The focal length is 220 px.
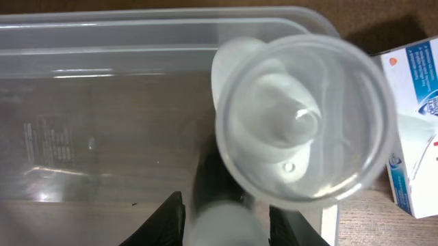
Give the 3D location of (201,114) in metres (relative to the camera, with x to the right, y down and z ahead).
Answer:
(-0.013, -0.006, 0.184)

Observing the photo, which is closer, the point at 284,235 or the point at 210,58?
the point at 284,235

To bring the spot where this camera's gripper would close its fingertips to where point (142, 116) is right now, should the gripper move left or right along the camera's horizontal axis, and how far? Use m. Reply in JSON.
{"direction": "left", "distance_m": 0.063}

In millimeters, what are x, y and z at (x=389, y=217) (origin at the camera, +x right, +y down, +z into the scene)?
(144, 79, 183)

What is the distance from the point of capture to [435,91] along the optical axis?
0.14m

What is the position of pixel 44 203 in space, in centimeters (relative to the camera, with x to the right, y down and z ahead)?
(-15.9, 7.5, 20.2)

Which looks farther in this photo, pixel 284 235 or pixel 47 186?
pixel 47 186

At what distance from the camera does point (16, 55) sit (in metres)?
0.18

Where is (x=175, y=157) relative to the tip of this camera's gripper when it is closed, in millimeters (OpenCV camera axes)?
(-35, -5, 95)

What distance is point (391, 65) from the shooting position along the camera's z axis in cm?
14.6

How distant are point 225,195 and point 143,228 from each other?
0.428 ft

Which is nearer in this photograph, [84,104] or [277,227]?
[277,227]

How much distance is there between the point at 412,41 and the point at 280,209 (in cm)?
17.9

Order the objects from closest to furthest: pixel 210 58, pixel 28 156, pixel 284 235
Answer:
pixel 284 235, pixel 210 58, pixel 28 156

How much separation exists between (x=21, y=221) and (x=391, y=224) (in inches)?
12.94

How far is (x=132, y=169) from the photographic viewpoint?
0.19 metres

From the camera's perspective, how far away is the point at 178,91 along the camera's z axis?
184 mm

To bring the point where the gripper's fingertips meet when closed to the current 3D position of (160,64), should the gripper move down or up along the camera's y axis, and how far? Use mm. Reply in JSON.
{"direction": "up", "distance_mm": 82}

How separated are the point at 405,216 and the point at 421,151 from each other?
6.8cm

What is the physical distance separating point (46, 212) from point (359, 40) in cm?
30.7

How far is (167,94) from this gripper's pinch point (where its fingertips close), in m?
0.11

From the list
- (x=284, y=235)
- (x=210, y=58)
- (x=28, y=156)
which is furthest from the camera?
(x=28, y=156)

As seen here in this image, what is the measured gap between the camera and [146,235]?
60mm

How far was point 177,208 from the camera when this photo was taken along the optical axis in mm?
87

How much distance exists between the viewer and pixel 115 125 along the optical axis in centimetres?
19.0

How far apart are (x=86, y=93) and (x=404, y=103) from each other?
242mm

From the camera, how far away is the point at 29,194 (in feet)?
0.66
